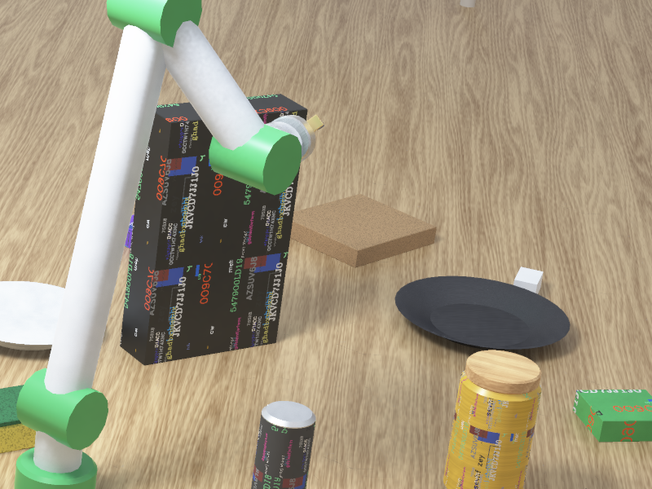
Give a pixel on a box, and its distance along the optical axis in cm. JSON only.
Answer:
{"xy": [359, 230], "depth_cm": 293.4}

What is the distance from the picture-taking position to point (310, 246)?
292.1 centimetres

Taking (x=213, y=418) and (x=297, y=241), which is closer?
(x=213, y=418)

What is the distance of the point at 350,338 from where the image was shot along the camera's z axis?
105.00 inches

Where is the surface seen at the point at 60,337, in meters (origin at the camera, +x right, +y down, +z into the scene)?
(-0.256, 0.089, 2.153)

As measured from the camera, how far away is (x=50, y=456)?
2.179 m

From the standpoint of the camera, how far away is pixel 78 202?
116.64 inches

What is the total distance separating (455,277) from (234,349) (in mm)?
373

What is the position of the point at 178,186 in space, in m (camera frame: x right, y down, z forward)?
(-0.162, -0.064, 2.452)

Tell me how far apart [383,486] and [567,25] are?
1945 mm

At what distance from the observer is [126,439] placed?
2.347 m

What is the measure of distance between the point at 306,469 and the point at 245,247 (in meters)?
0.440

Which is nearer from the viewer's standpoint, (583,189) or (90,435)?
(90,435)

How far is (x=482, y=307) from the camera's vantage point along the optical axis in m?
2.799

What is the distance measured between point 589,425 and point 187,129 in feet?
1.842

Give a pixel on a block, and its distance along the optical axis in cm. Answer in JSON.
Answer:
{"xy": [529, 279], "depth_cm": 285.4}

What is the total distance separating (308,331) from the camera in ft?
8.762

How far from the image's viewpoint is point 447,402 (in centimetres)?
253.8

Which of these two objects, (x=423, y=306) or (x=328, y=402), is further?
(x=423, y=306)
